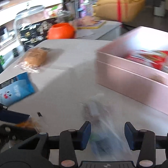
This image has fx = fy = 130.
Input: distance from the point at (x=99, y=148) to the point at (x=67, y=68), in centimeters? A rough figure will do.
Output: I'd say 20 centimeters.
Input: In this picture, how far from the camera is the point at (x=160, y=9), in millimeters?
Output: Around 2828 millimeters.
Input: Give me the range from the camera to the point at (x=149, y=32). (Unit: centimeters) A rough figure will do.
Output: 29 centimeters.
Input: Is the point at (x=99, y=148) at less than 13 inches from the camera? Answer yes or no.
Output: Yes.
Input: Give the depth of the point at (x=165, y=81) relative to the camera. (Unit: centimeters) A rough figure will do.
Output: About 15 centimeters.
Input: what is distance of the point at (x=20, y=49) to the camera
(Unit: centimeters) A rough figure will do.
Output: Depth: 80 centimeters.
